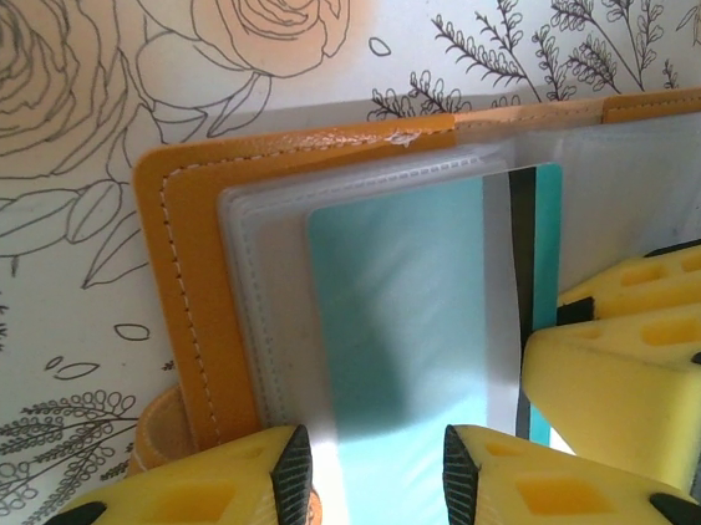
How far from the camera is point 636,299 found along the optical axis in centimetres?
10.2

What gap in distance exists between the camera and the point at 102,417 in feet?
0.27

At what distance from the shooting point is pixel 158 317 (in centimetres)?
8.3

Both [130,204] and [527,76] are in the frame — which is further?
[527,76]

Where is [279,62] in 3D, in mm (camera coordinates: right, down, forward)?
(-12, -33, 81)

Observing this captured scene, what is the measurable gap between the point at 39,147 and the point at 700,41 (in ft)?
0.52

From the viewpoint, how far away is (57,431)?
3.17 inches

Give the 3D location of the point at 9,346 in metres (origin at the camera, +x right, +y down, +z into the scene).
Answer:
(-0.052, 0.013, 0.074)

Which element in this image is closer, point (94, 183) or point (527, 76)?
point (94, 183)

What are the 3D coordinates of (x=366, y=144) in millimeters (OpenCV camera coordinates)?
(3, -21, 85)

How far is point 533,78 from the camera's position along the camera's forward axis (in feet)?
0.35

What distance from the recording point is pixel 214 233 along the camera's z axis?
7.8cm

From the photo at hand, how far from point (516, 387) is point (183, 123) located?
89 mm

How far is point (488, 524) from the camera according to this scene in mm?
62

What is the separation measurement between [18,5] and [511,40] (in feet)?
0.28

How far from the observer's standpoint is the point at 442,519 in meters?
0.12

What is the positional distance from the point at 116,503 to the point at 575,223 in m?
0.10

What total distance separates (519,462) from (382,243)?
4.2cm

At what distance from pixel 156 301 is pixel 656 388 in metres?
0.08

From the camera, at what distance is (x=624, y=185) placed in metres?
0.12

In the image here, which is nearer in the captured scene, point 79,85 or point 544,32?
point 79,85
